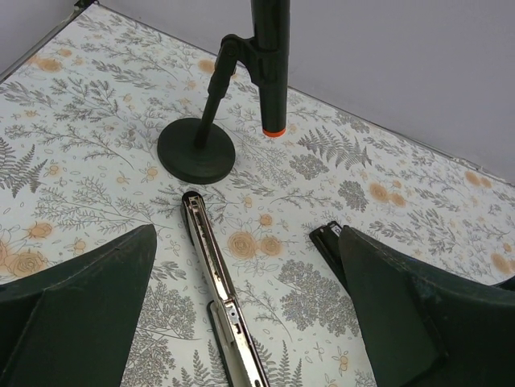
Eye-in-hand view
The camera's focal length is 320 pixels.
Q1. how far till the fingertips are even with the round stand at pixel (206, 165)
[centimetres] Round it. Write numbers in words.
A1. Twenty-four centimetres

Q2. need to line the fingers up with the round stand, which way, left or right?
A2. Left

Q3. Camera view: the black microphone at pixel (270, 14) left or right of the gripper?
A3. Right

